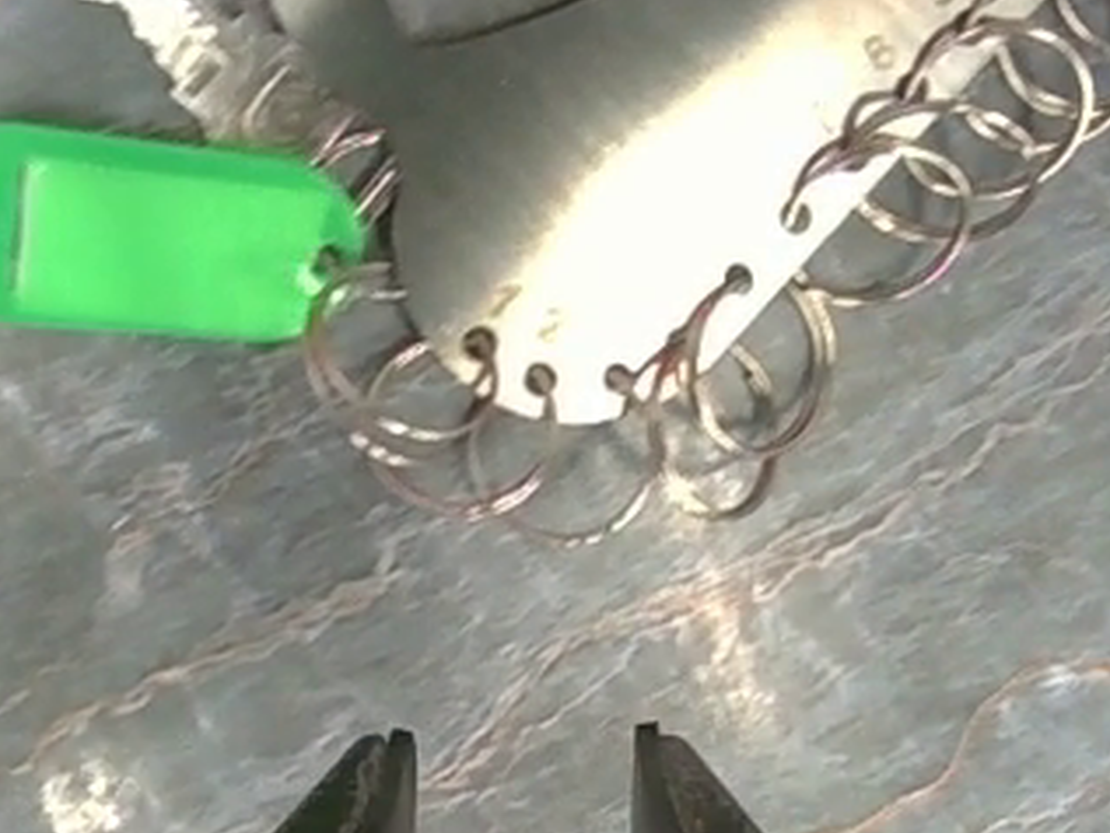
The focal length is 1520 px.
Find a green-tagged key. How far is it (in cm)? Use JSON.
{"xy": [75, 229], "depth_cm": 15.8}
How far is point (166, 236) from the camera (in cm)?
16.1
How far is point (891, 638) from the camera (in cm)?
20.9
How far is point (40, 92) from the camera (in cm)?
16.3
